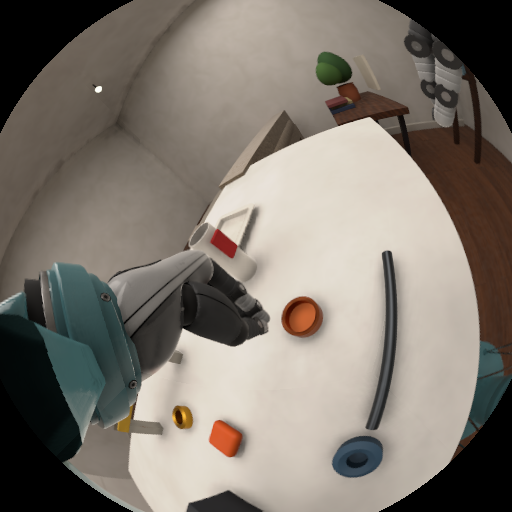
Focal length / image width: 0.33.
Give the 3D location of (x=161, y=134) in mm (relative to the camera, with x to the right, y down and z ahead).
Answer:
(-1837, -2362, 2373)

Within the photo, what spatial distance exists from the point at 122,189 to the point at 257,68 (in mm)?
2993

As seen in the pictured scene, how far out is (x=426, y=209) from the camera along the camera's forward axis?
177 millimetres

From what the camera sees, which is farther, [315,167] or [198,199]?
[198,199]

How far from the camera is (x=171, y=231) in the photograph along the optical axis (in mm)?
3149

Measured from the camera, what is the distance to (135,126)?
2168 mm

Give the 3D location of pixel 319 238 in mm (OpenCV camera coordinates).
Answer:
(118, -33, 303)

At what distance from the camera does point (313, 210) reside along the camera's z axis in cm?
35.2

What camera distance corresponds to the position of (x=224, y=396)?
231 mm

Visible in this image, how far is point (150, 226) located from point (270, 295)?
3.284 metres

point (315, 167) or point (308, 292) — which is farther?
point (315, 167)

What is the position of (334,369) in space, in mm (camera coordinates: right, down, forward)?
(100, 145, 169)

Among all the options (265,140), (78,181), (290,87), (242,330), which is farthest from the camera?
(78,181)

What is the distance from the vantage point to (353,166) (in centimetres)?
34.2

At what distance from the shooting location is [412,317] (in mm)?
138

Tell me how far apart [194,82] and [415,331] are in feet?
10.480

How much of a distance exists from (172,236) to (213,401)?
11.162 feet

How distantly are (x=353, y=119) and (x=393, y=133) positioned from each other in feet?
5.154

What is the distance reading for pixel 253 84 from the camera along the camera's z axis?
147.9 centimetres

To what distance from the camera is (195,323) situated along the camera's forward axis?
0.078 metres

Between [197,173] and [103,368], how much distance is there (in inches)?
149.56

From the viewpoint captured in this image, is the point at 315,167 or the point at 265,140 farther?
the point at 265,140

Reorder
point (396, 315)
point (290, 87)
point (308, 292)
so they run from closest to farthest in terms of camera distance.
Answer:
point (396, 315) < point (308, 292) < point (290, 87)
